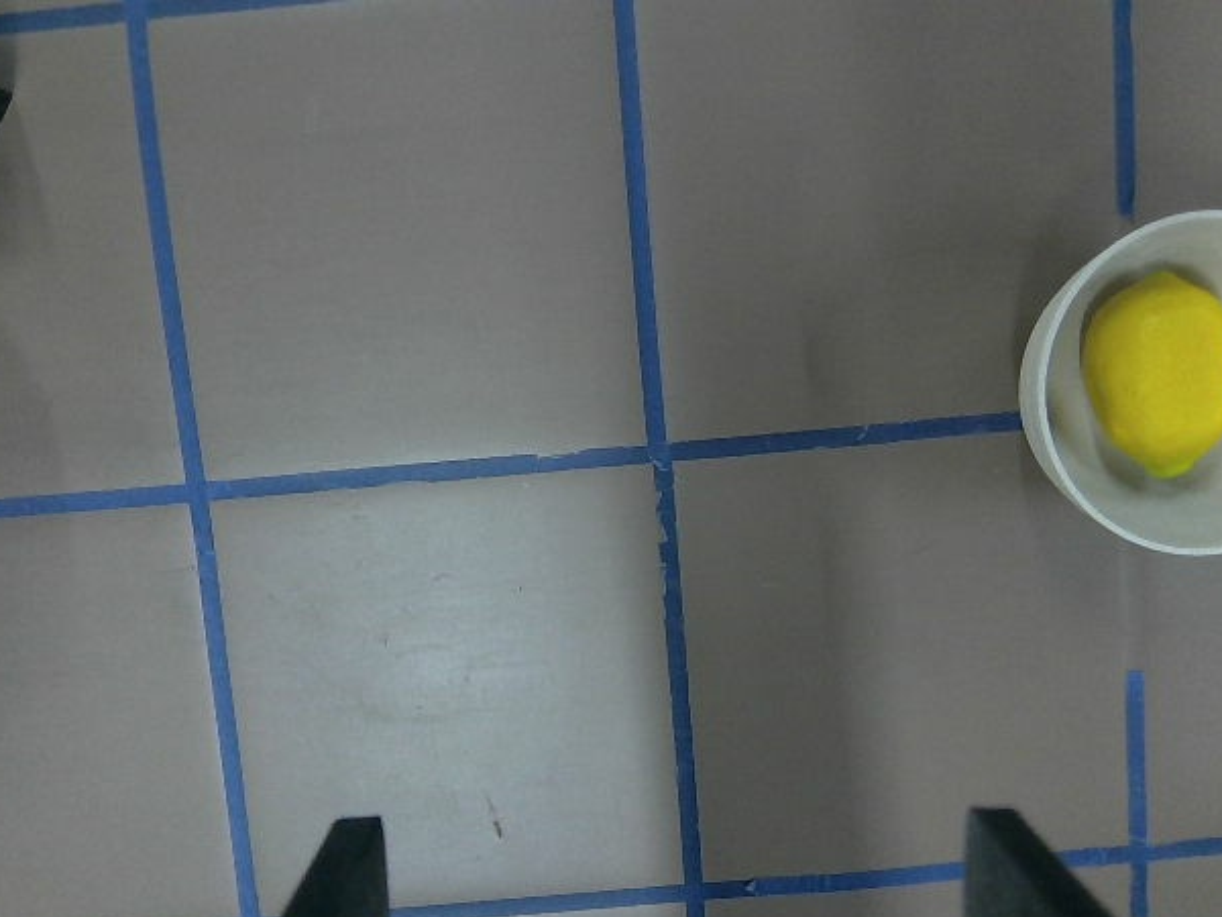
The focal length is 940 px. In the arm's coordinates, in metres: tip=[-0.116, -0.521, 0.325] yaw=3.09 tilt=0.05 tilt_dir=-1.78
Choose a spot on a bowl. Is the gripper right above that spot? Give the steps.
Bowl: pixel (1190, 514)
Spot straight below the gripper: (620, 563)
Offset right in the picture ≈ 0.273 m
Offset up in the picture ≈ 0.022 m
Picture right, in the arm's axes = (cos(yaw), sin(yaw)) = (cos(3.09), sin(3.09)) = (-0.999, 0.052)
Picture up, in the arm's axes = (-sin(yaw), cos(yaw)) = (-0.052, -0.999)
Move = offset right * picture right + offset up * picture up = 0.273 * (-0.999, 0.052) + 0.022 * (-0.052, -0.999) = (-0.274, -0.008) m
Target = tip + move = (-0.116, -0.521) + (-0.274, -0.008) = (-0.390, -0.529) m
Distance to move = sqrt((-0.274)^2 + (-0.008)^2) = 0.274 m
Lined up (within 0.02 m)? 0.274 >= 0.02, so no
